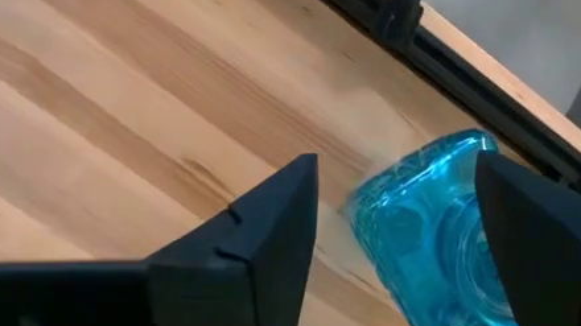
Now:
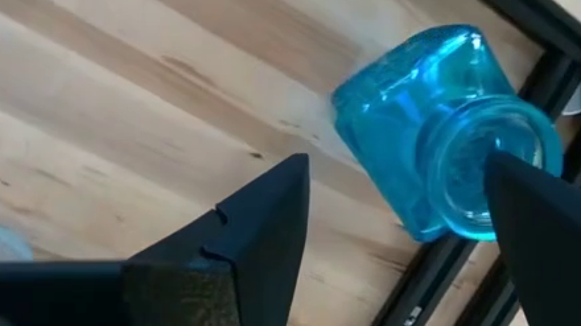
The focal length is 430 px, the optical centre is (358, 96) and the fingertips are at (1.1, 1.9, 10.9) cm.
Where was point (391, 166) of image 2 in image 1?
[412, 258]
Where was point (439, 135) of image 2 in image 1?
[459, 224]
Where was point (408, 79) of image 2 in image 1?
[426, 175]
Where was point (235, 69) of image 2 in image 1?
[249, 174]
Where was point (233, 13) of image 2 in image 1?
[254, 122]
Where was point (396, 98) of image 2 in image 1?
[416, 194]
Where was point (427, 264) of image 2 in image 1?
out of view
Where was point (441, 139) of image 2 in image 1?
[463, 226]
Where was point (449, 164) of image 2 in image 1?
[473, 249]
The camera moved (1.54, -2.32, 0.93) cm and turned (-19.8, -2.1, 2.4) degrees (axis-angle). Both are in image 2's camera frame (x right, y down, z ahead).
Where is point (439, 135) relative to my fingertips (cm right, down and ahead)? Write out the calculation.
Match in image 1: (459, 224)
Lens distortion: small
With the camera's turn undone = (459, 224) rotated by (19.8, 2.1, -2.4) degrees = (474, 68)
Parallax in y = 68 − 135 = -67 px
Pixels from centre = 68 − 96 = -28 px
Depth = (focal length × move down − pixels from centre × move ahead) / parallax = (430 × (-2.32) − (-28) × 0.93) / (-67) = (-997.6 − (-26.04)) / (-67) = -971.56 / (-67) = 14.5 cm
Right of the camera = (x − centre x) × depth / focal length = (439 − 358) × 14.5 / 430 = 2.7 cm
Down from the camera = (y − centre y) × depth / focal length = (135 − 96) × 14.5 / 430 = 1.3 cm
From the fingertips = (right, down, depth) − fingertips = (2.7, 1.3, 14.5) − (1.1, 1.9, 10.9) = (1.6, -0.6, 3.6) cm
Between the fingers? no
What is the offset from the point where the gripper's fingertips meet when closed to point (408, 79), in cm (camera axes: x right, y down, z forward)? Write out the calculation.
Match in image 1: (426, 175)
Lens distortion: small
With the camera's turn undone = (426, 175) rotated by (19.8, 2.1, -2.4) degrees = (442, 22)
Parallax in y = 22 − 79 = -57 px
Pixels from centre = 22 − 96 = -74 px
Depth = (focal length × move down − pixels from centre × move ahead) / parallax = (430 × (-2.32) − (-74) × 0.93) / (-57) = (-997.6 − (-68.82)) / (-57) = -928.78 / (-57) = 16.3 cm
Right of the camera = (x − centre x) × depth / focal length = (408 − 358) × 16.3 / 430 = 1.9 cm
Down from the camera = (y − centre y) × depth / focal length = (79 − 96) × 16.3 / 430 = -0.6 cm
From the fingertips = (right, down, depth) − fingertips = (1.9, -0.6, 16.3) − (1.1, 1.9, 10.9) = (0.8, -2.5, 5.4) cm
Between the fingers? no
